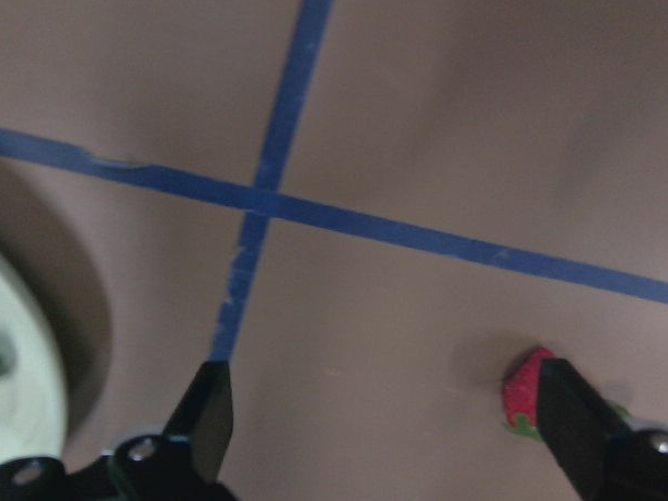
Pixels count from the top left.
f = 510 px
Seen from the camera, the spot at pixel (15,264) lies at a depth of 19.3 centimeters.
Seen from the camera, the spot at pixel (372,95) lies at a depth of 17.4 centimeters.
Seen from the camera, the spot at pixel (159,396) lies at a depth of 22.8 centimeters.
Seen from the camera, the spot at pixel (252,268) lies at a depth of 20.2 centimeters.
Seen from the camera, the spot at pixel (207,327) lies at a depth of 21.3 centimeters.
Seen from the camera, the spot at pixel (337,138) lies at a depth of 18.0 centimeters.
